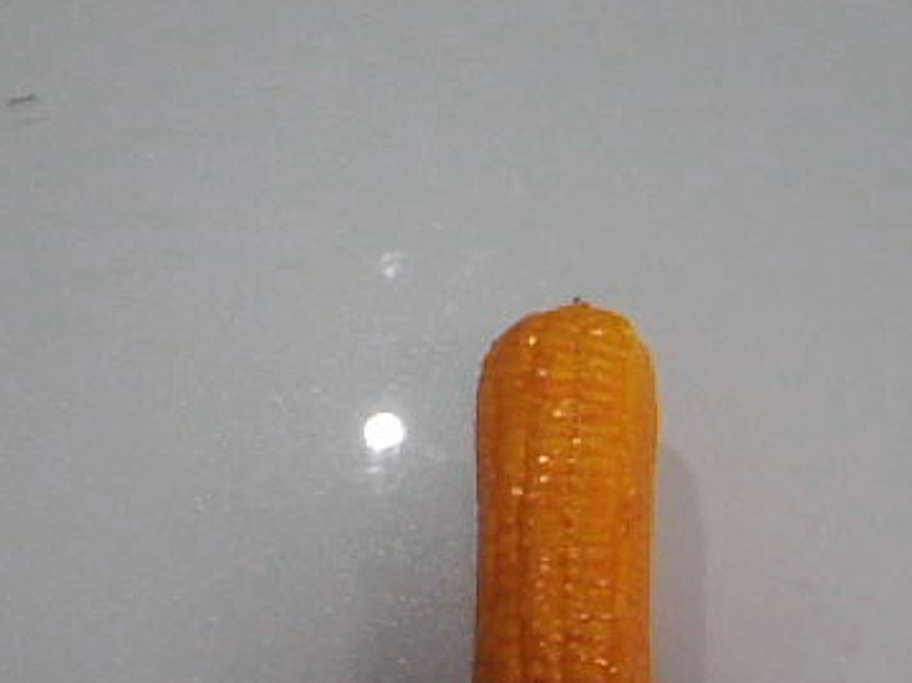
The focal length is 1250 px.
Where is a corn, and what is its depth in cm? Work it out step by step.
Pixel: (569, 381)
Edges: (478, 596), (648, 598)
Size in pixels = sqrt((648 - 478)**2 + (598 - 596)**2) = 170 px
Actual size ~ 3.8 cm
Distance = focal length * actual size / size in pixels = 1250 * 3.8 / 170 = 27.9 cm
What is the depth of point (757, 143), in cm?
37.5
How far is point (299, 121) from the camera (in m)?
0.40
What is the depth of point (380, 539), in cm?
32.6
